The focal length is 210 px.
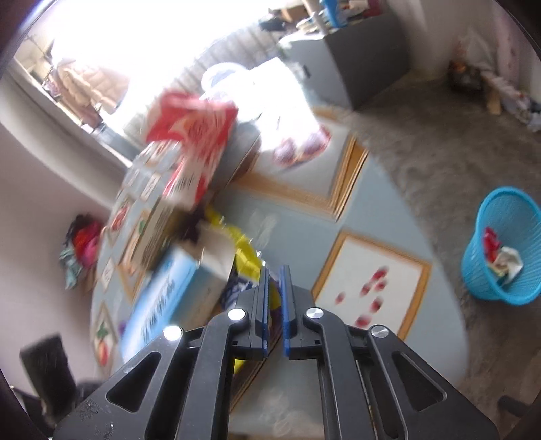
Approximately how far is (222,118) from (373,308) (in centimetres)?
25.1

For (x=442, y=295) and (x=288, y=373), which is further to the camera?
(x=288, y=373)

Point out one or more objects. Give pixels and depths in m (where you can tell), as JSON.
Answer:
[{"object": "round bench", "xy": [304, 217], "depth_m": 0.183}, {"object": "blue bin", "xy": [504, 250]}, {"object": "blue box", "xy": [169, 298]}]

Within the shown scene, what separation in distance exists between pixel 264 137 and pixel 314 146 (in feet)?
0.24

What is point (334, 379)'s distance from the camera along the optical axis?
45 millimetres

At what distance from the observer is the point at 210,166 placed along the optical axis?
21.7 cm

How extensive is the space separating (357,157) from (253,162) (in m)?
0.12

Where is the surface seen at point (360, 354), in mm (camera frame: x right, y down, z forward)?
(31, 48, 62)

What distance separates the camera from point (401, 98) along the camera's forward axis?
2.365 feet

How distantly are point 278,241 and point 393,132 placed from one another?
781mm

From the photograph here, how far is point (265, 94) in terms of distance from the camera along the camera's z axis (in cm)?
29.6

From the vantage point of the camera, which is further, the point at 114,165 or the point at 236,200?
the point at 114,165

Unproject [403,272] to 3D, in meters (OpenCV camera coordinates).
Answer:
(0.094, 0.036, 0.131)

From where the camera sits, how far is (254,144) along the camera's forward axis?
0.827 ft

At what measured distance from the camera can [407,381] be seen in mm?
45

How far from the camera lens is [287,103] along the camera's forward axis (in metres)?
0.26

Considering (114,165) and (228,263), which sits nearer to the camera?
(228,263)

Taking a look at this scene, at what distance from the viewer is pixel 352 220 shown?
16.3cm
